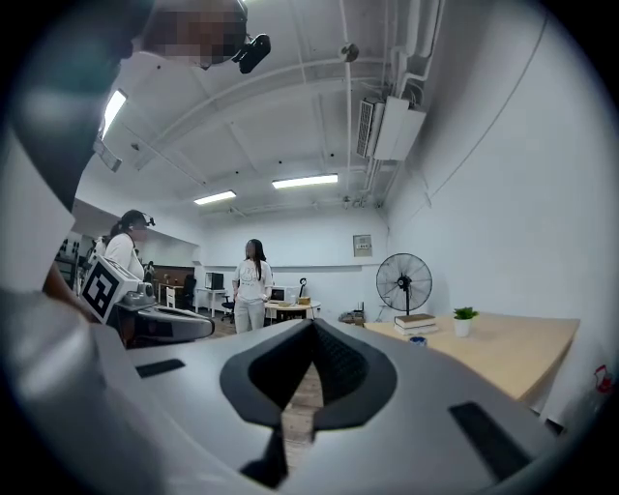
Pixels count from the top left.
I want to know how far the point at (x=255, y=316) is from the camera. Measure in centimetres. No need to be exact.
approximately 157 cm
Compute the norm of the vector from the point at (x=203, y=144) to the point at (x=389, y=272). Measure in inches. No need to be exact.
approximately 154 in
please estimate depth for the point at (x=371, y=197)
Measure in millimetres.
approximately 3357 mm
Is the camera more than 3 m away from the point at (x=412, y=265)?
nope
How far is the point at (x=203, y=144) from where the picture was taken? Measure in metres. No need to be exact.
approximately 2.01 m
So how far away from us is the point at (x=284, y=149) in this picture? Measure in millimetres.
approximately 2349 mm
